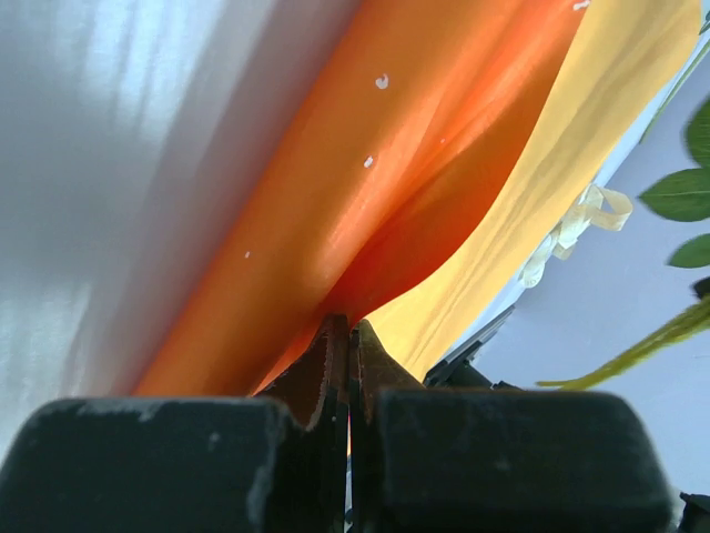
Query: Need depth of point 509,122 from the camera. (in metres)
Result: Approximately 0.152 m
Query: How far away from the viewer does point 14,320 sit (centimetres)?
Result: Approximately 8.3 cm
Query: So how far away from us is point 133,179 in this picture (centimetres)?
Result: Approximately 8.3 cm
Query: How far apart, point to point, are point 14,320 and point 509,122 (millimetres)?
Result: Approximately 151 mm
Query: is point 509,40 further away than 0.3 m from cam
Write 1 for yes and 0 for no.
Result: 0
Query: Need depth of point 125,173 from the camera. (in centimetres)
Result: Approximately 8.1 cm
